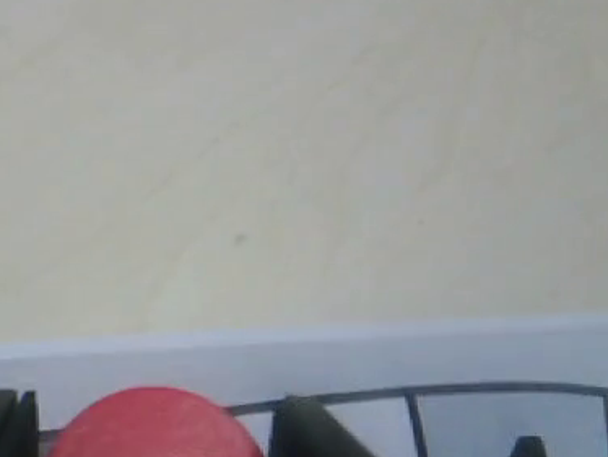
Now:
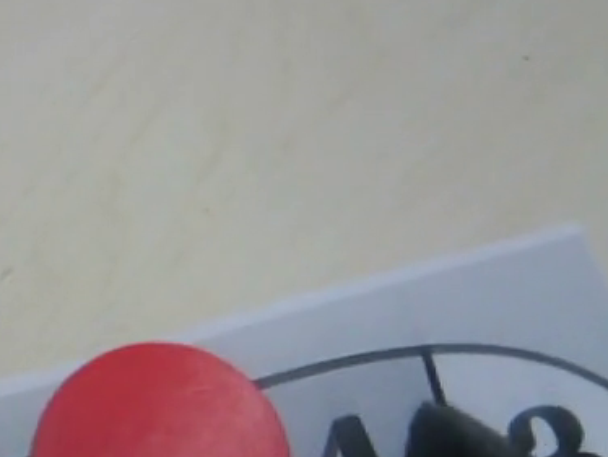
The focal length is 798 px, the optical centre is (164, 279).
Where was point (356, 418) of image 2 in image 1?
[539, 440]
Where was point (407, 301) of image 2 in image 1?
[594, 344]
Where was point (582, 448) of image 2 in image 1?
out of view
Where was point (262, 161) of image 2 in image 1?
[479, 182]
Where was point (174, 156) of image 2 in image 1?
[400, 160]
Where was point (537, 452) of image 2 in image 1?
out of view
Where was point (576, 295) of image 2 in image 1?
out of view
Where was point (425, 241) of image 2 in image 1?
out of view
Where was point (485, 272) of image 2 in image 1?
out of view
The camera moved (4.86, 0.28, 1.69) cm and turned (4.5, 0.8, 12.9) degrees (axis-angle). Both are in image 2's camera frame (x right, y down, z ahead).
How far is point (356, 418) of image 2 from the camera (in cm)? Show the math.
Same point in image 1: (539, 440)
Lens distortion: small
With the camera's turn undone = (539, 440) rotated by (-4.5, -0.8, -12.9) degrees = (565, 416)
Shift in x = 565 − 356 = 209 px
Pixels from centre = 565 − 164 = 401 px
Depth = (focal length × move right − pixels from centre × move ahead) ÷ shift = (798 × 4.86 − 401 × 1.69) ÷ 209 = (3878.28 − 677.69) ÷ 209 = 3200.59 ÷ 209 = 15.3 cm
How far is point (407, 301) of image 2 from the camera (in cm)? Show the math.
Same point in image 1: (594, 344)
Lens distortion: small
With the camera's turn undone = (594, 344) rotated by (-4.5, -0.8, -12.9) degrees = (592, 310)
Shift in x = 592 − 407 = 185 px
Pixels from centre = 592 − 164 = 428 px
Depth = (focal length × move right − pixels from centre × move ahead) ÷ shift = (798 × 4.86 − 428 × 1.69) ÷ 185 = (3878.28 − 723.32) ÷ 185 = 3154.96 ÷ 185 = 17.1 cm
